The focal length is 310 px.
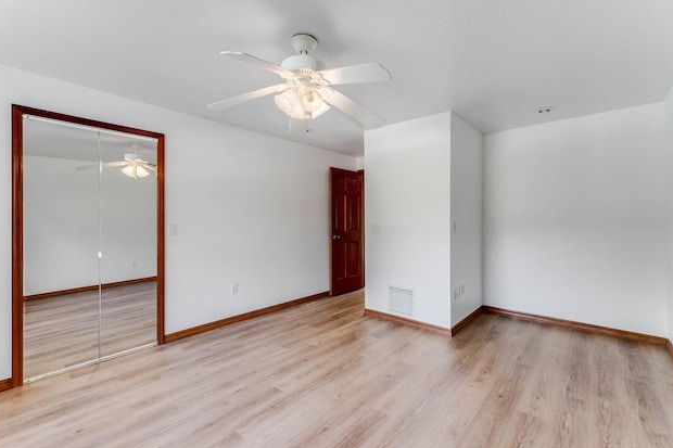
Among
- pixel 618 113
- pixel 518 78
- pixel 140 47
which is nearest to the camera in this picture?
pixel 140 47

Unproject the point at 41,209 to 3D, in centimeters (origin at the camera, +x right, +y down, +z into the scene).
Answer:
(-240, -12, 251)

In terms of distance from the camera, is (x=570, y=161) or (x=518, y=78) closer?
(x=518, y=78)

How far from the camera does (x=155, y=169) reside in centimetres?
313

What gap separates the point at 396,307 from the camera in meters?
3.79

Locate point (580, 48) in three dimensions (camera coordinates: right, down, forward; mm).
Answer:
(1600, -1155, 2040)

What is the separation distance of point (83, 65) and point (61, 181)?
99cm

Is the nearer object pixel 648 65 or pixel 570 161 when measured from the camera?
pixel 648 65

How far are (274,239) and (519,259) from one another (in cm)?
321

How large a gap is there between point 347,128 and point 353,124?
0.64 feet

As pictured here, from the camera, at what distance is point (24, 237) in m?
2.39

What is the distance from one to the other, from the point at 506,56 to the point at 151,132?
125 inches

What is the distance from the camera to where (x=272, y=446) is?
174cm

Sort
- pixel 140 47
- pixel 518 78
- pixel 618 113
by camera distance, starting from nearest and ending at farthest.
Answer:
pixel 140 47 < pixel 518 78 < pixel 618 113

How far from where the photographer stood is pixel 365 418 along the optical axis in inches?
78.5

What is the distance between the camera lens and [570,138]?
3553 mm

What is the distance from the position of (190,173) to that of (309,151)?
1919 millimetres

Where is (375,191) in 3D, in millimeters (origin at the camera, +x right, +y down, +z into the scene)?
(497, -421, 3999)

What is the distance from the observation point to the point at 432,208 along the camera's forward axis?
3450 mm

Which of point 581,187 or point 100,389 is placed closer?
point 100,389

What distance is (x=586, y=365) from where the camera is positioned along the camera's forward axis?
8.84 feet

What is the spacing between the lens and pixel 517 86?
105 inches

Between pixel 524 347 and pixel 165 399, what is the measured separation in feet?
10.4
